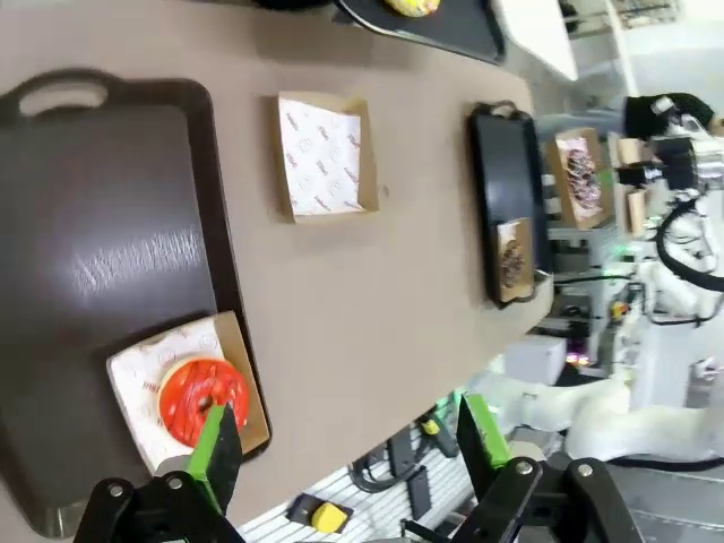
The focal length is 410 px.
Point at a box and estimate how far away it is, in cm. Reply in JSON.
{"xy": [318, 141], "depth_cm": 46.6}
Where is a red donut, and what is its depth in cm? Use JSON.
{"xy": [199, 384], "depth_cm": 34.5}
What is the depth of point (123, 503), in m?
0.077
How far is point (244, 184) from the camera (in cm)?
40.7
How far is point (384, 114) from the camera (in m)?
0.541
